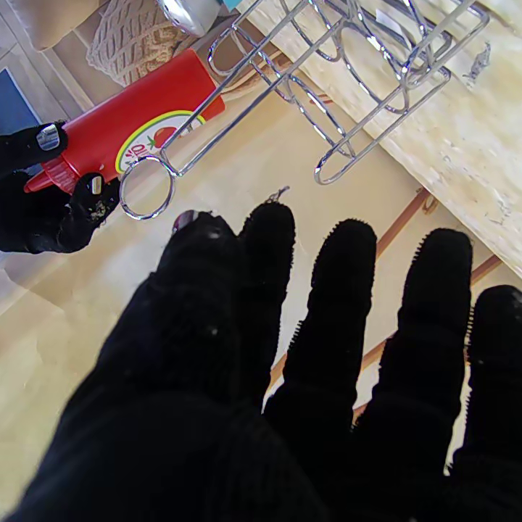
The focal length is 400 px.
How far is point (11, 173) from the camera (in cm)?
26.9
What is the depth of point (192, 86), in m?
0.280
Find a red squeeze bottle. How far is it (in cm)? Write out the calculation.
Pixel: (123, 129)
Endpoints: (25, 191), (210, 77)
Size in pixels = sqrt((210 - 25)^2 + (191 - 77)^2) = 217 px
True size ≈ 15.7 cm
Depth = focal length * true size / size in pixels = 400 * 15.7 / 217 = 28.9 cm
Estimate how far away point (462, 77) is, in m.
0.213
